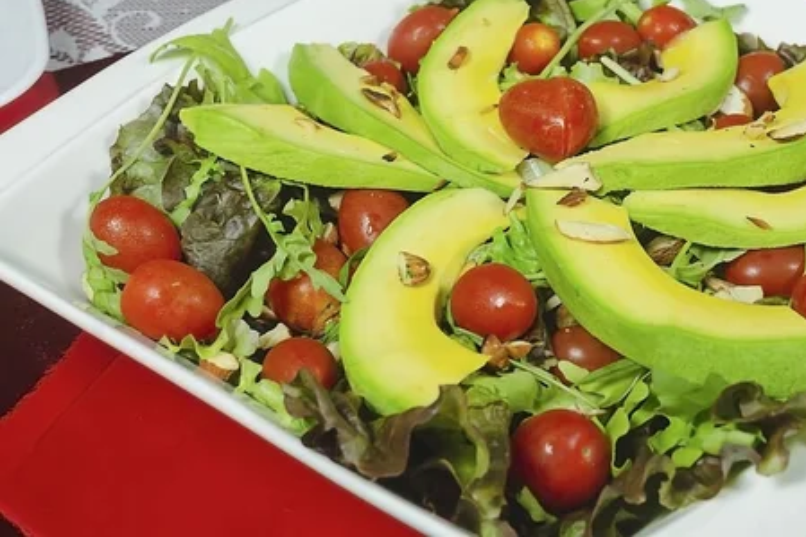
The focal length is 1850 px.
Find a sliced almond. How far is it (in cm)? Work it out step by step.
Position in the image: (593, 232)
Edge pixels: (557, 227), (634, 236)
Span in pixels = √((634 − 557)² + (236 − 227)²) = 78 px
True span ≈ 2.0 cm
Depth = focal length × true span / span in pixels = 1850 × 2.0 / 78 = 47.4 cm
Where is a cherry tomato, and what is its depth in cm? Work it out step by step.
Position in the image: (560, 458)
Edge pixels: (528, 419), (593, 498)
Span in pixels = √((593 − 528)² + (498 − 419)²) = 102 px
True span ≈ 2.4 cm
Depth = focal length × true span / span in pixels = 1850 × 2.4 / 102 = 43.5 cm
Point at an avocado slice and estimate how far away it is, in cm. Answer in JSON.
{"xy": [670, 308], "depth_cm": 45.7}
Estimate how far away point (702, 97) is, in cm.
55.3
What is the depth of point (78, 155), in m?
0.53
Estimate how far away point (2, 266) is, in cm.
48.1
